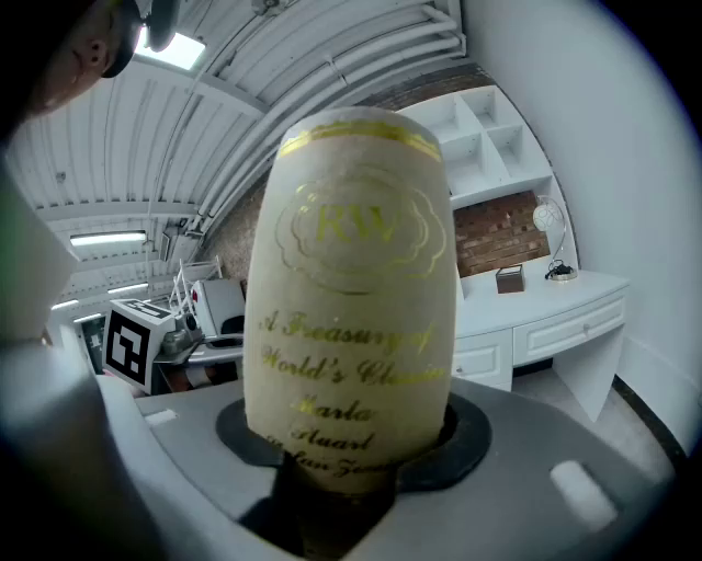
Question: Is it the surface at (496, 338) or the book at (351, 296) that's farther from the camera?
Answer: That's the surface at (496, 338).

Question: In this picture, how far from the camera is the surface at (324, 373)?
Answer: 4.6cm, roughly.

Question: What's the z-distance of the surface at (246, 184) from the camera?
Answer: It's roughly 181.2cm from the lens.

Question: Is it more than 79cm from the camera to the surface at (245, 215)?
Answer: Yes

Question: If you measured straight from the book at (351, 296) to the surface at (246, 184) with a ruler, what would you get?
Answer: approx 259.3cm

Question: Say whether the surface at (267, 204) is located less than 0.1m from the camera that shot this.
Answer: Yes

